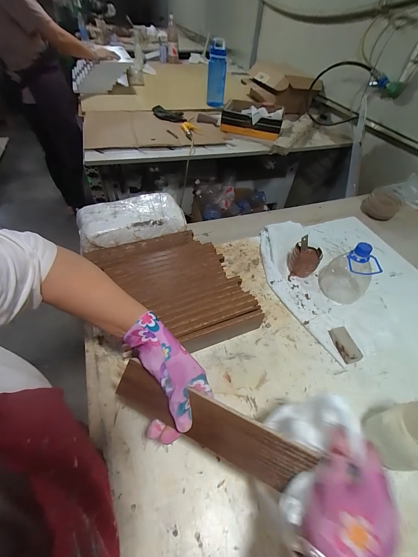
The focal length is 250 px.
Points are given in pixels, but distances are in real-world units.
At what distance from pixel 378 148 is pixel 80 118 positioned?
1.721 metres

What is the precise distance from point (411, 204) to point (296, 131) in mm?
706

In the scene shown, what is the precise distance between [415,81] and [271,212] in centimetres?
92.2

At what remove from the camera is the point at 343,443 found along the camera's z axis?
259 mm

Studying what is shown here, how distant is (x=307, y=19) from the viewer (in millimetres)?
1680

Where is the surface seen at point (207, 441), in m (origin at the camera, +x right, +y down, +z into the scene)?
(-0.001, 0.194, 0.300)

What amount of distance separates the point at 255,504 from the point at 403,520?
20.6 centimetres

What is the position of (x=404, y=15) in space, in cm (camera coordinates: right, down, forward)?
(81.2, -108.9, 104.1)

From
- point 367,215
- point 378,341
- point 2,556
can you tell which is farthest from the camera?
point 367,215

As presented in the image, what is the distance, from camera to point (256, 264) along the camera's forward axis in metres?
0.660

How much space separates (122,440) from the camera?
15.08 inches

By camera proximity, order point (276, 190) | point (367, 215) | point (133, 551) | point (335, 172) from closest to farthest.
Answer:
point (133, 551), point (367, 215), point (335, 172), point (276, 190)

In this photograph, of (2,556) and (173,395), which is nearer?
(2,556)

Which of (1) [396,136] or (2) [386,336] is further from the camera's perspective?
(1) [396,136]

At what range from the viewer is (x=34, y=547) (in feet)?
0.547

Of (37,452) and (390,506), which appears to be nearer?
(37,452)

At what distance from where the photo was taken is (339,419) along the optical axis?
0.890ft

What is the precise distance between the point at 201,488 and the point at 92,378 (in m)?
0.246

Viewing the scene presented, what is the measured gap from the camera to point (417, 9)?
3.281 feet

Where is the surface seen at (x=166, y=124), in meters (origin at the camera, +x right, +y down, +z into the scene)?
(-0.240, -0.880, 1.435)

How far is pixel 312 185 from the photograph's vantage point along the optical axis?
1.803 metres

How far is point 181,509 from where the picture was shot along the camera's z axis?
33.9 cm

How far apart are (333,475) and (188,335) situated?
0.283m
